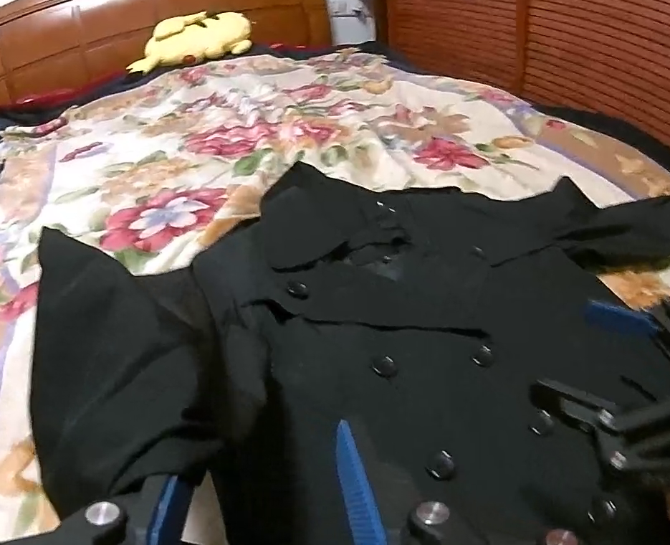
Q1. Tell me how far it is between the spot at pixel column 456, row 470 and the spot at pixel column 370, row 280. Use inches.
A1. About 9.0 inches.

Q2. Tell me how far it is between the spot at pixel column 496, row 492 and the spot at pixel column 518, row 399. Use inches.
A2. About 3.7 inches.

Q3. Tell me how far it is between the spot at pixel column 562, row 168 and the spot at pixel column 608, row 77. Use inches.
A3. About 16.0 inches.

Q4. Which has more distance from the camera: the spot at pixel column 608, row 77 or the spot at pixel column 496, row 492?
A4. My answer is the spot at pixel column 608, row 77.

